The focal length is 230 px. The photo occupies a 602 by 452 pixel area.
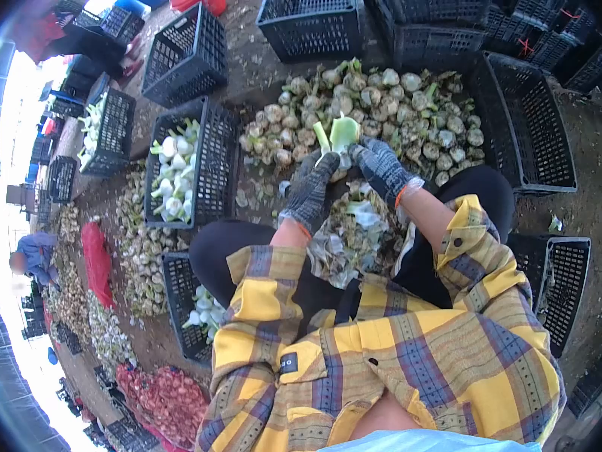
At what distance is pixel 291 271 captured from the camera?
0.335 metres

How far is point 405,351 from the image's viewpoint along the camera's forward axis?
22.1 cm

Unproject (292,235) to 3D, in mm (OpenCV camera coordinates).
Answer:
(-12, 15, 343)

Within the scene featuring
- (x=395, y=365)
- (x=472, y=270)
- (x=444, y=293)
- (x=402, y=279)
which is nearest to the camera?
(x=395, y=365)

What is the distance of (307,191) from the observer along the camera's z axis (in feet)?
1.093

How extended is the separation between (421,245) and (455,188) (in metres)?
0.119

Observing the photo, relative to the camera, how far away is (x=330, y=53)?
634mm

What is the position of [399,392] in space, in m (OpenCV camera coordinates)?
(0.089, 0.154, 0.157)

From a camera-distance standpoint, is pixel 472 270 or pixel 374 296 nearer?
pixel 472 270

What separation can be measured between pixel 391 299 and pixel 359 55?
0.758 m

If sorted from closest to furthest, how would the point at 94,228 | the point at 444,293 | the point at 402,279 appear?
the point at 444,293, the point at 402,279, the point at 94,228

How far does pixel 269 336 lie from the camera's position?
0.290 meters

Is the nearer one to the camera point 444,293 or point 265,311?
point 265,311

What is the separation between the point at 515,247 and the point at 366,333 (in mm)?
728

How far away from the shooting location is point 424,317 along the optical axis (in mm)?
253

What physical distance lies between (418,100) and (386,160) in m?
0.432

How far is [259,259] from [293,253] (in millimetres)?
52

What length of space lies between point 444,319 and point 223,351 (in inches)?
11.35

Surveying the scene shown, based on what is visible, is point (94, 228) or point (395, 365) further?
point (94, 228)

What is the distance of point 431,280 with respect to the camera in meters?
0.358

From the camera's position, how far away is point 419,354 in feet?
0.681

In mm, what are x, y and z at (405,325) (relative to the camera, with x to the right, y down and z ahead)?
(134, 128, 255)

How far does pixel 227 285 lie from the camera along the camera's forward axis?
343mm
